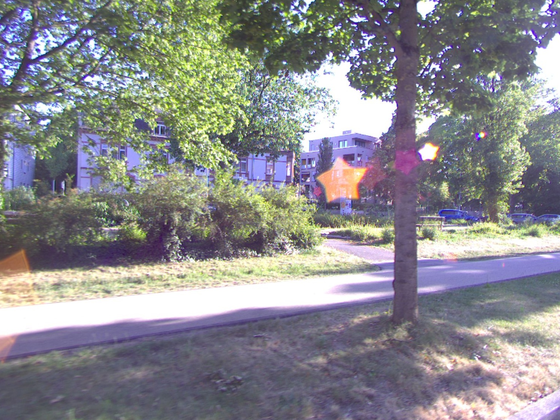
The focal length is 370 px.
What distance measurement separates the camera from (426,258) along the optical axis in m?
9.65

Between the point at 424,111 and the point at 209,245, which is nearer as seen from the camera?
the point at 424,111

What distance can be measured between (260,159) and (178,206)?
47211 millimetres

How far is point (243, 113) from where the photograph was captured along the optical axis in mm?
7715

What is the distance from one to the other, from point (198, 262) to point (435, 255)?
647cm

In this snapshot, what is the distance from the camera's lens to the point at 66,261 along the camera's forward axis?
21.2 ft

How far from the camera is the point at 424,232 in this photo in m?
14.8

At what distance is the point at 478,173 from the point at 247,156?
30396 millimetres

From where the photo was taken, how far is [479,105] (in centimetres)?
519

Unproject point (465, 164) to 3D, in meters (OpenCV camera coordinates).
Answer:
(17.00, -4.05, 34.50)

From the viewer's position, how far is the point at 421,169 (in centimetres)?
5748

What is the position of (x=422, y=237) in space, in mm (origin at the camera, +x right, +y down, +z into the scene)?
(5002, 944, 13235)

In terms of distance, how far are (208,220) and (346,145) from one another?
68.9m

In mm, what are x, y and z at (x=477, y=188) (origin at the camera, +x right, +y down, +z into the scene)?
(17963, -1909, 34385)

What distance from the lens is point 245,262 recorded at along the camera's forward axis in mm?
7812

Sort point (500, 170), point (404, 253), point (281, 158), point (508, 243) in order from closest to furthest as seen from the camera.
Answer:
point (404, 253), point (508, 243), point (500, 170), point (281, 158)

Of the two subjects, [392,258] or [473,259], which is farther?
[473,259]

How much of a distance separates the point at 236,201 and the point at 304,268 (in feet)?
8.44

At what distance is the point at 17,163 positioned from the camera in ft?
140

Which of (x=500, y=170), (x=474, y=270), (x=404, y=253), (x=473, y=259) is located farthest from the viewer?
(x=500, y=170)

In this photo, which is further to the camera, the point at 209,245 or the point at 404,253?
the point at 209,245

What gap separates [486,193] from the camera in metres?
32.5

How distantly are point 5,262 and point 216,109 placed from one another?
4.46m
